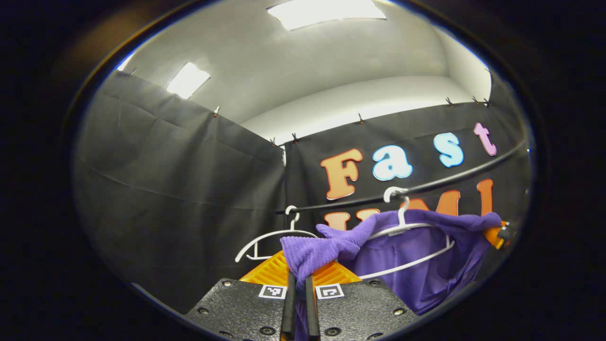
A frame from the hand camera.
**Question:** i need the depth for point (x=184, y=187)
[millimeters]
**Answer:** Close to 536 millimeters.

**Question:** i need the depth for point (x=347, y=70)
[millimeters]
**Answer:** Close to 1626 millimeters.

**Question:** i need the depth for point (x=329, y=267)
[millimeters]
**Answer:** Close to 87 millimeters.

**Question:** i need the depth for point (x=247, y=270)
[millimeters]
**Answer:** Close to 613 millimeters.

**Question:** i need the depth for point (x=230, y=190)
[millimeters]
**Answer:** Close to 740 millimeters.

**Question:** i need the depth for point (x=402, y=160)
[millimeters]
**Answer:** Close to 709 millimeters.

